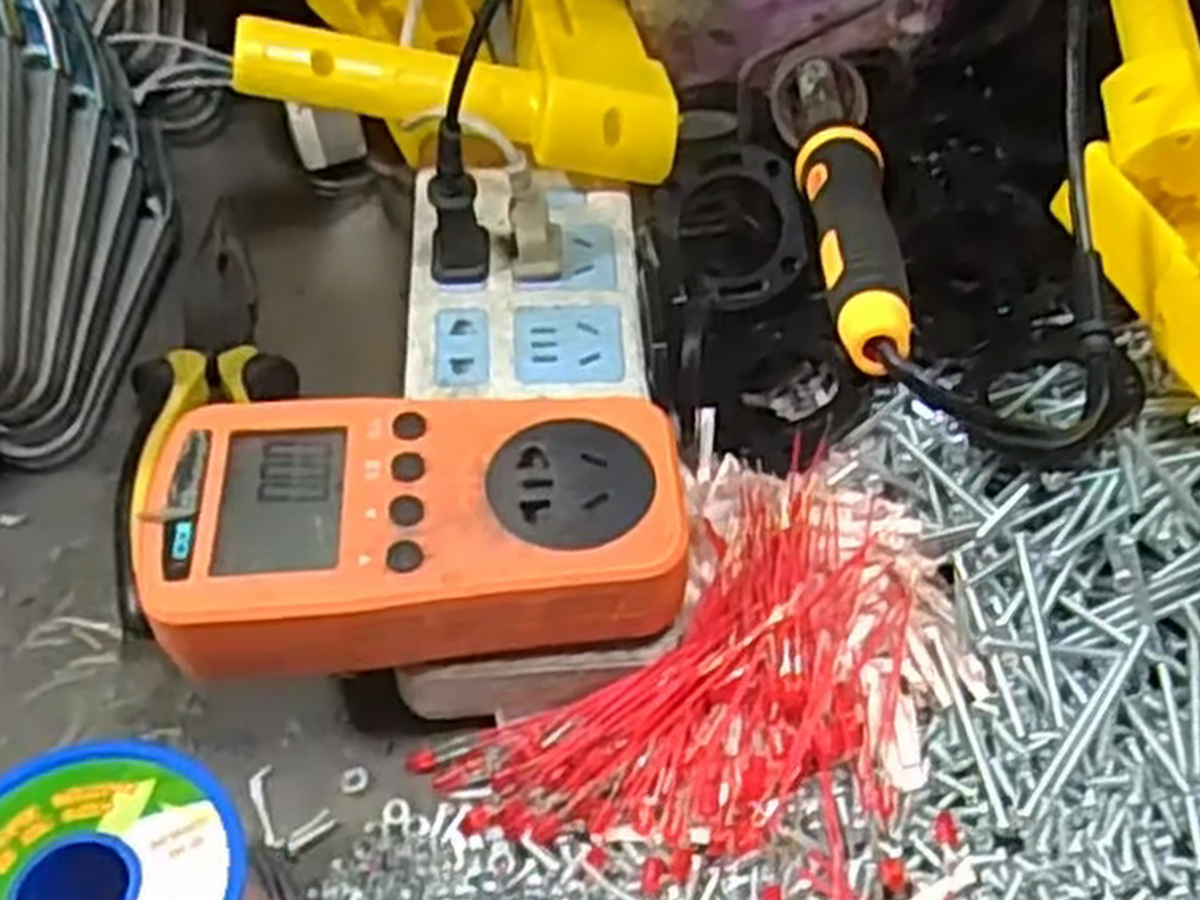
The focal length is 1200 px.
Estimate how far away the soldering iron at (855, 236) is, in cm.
34.6
